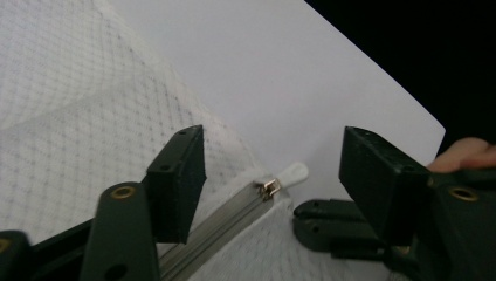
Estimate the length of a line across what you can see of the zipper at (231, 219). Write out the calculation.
Physical size ≈ 1.5 cm
Endpoints: (221, 207), (240, 231)
Size in the image = √((240 - 221)² + (231 - 207)²) = 31 px
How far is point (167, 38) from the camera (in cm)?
20.2
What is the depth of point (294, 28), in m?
0.274
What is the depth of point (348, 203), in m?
0.140
